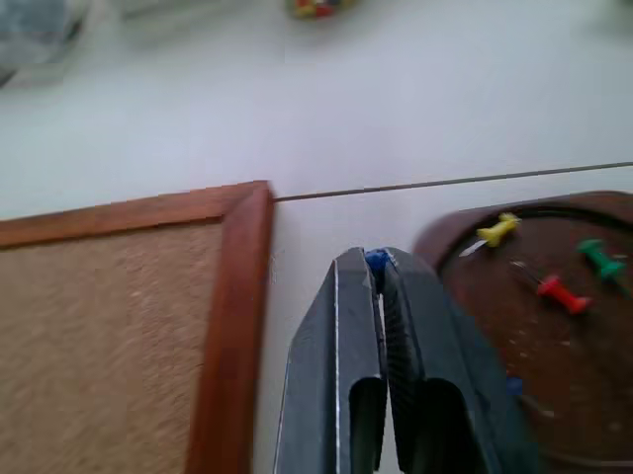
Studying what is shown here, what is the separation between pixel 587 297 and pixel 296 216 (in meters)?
0.131

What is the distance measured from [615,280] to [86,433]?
224 millimetres

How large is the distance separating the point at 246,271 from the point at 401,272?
112mm

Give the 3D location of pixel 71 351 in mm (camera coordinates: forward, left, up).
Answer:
(191, 119, -57)

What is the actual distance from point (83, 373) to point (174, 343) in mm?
48

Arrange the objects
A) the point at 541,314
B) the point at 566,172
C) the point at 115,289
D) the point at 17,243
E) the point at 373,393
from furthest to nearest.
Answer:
the point at 17,243 > the point at 115,289 > the point at 566,172 > the point at 541,314 > the point at 373,393

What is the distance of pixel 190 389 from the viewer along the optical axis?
0.537 ft

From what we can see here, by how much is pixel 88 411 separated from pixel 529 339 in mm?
187

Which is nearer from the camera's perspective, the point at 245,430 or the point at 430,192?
the point at 245,430

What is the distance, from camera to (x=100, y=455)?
0.160 meters

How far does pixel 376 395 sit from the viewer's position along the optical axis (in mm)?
61

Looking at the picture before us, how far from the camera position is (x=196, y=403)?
0.518 ft

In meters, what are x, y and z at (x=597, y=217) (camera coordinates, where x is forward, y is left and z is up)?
(0.159, -0.119, 0.008)

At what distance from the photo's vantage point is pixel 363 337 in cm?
6.5

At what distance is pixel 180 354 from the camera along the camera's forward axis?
174mm

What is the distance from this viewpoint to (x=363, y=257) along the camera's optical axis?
0.091 meters

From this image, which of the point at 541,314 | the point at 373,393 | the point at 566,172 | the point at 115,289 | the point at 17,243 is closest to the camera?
the point at 373,393

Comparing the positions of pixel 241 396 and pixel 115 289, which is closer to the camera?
pixel 241 396

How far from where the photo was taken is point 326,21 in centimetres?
29.4

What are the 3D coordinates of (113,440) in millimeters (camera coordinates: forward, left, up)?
(162, 83, -86)

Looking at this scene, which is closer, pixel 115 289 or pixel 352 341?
pixel 352 341

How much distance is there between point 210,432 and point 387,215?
0.122 m

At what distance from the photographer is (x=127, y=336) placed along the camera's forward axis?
18.7 cm
